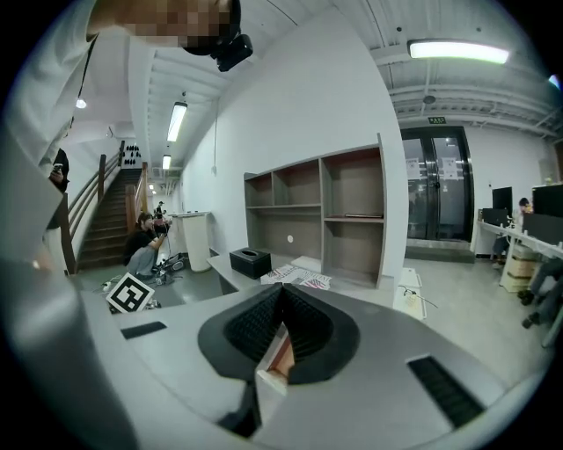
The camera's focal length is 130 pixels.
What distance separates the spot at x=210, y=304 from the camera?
~7cm.
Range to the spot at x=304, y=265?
~70cm.
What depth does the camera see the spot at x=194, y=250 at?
~149cm.
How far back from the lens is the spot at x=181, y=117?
~146cm.
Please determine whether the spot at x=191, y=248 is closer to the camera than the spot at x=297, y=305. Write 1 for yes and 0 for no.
0
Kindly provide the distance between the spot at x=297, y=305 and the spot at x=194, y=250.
~184cm.
